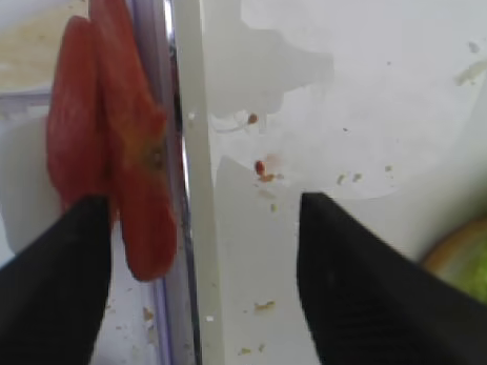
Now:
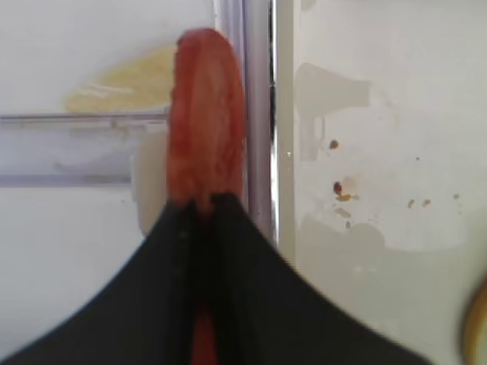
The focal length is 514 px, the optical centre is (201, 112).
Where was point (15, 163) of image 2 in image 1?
out of view
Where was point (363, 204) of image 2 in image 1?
[288, 184]
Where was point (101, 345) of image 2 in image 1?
on the gripper
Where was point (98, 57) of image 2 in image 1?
out of view
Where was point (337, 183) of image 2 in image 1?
[258, 162]
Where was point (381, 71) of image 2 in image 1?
[300, 30]
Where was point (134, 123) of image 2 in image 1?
[15, 106]
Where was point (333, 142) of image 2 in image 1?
[252, 116]
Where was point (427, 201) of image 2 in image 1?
[358, 175]
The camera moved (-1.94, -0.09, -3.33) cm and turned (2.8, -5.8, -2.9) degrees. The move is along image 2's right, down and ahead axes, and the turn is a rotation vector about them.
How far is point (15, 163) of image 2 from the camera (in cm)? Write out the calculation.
Match in image 1: out of view, so can't triangulate
Estimated depth: about 24.5 cm
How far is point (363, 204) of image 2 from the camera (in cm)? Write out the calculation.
Match in image 1: (288, 184)
Lens distortion: small
With the camera's turn undone = (288, 184) rotated by (-2.8, 5.8, 2.9) degrees = (339, 218)
Shift in x = 339 - 363 = -24 px
Pixels from centre = 339 - 201 = 138 px
Depth = (focal length * move right - pixels from centre * move ahead) / shift = (514 * (-1.94) - 138 * (-3.33)) / (-24) = (-997.16 - (-459.54)) / (-24) = -537.62 / (-24) = 22.4 cm
